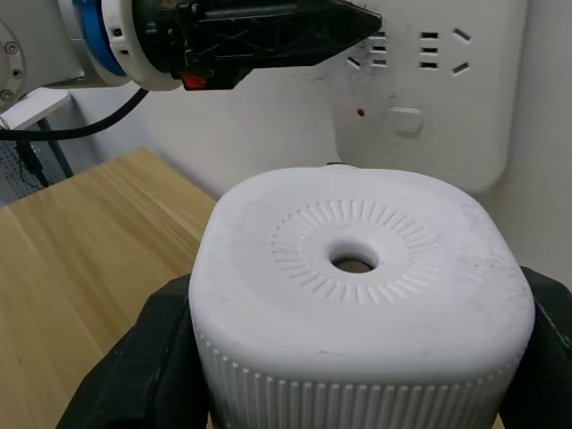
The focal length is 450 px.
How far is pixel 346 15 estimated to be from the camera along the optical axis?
0.173 metres

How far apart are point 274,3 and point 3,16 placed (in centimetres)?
12.1

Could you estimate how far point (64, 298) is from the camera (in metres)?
0.442

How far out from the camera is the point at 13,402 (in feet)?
1.197

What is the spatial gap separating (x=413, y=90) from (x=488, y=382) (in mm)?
161

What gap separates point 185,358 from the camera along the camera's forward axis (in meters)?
0.070

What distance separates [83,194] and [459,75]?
20.92 inches

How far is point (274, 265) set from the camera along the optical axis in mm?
74

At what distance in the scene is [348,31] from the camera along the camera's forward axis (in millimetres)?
177

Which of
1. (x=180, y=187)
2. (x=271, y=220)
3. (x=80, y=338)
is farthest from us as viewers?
(x=180, y=187)

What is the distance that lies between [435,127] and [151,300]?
0.166 m

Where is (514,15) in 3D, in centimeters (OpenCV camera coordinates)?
(8.6, -7.5, 16.6)

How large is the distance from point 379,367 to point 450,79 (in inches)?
6.35

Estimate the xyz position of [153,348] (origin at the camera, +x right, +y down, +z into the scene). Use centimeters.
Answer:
(-2.0, 2.0, 6.7)

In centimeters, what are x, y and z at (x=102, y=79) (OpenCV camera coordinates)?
(-9.2, -6.7, 22.9)

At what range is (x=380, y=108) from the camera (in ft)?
0.704

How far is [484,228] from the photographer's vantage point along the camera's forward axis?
0.082 meters

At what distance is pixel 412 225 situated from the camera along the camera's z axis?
0.084 metres

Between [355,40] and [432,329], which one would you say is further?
[355,40]

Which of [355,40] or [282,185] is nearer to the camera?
[282,185]

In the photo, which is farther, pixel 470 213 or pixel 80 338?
pixel 80 338

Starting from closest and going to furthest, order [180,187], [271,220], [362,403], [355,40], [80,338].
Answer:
[362,403]
[271,220]
[355,40]
[80,338]
[180,187]

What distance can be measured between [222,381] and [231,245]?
0.073 ft
